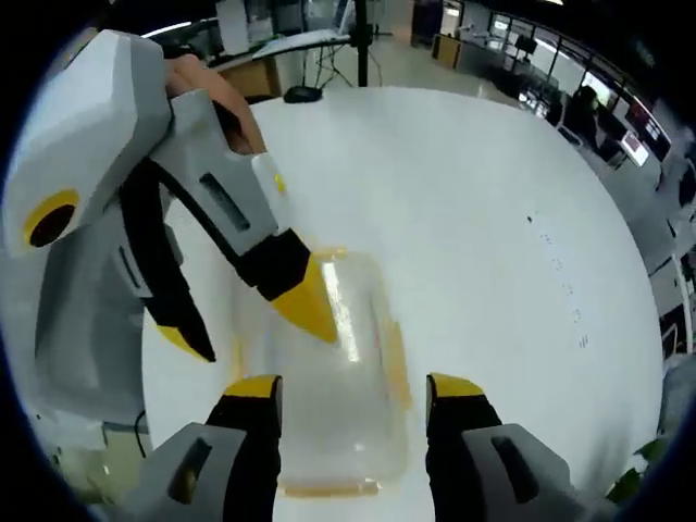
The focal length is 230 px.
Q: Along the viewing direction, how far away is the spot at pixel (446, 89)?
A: 90.1in
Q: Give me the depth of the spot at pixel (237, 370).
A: 7.8in
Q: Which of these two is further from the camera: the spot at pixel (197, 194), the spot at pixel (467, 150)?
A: the spot at pixel (467, 150)
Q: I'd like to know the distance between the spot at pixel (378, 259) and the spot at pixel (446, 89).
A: 135.3in
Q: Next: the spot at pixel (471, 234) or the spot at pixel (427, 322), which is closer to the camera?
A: the spot at pixel (427, 322)
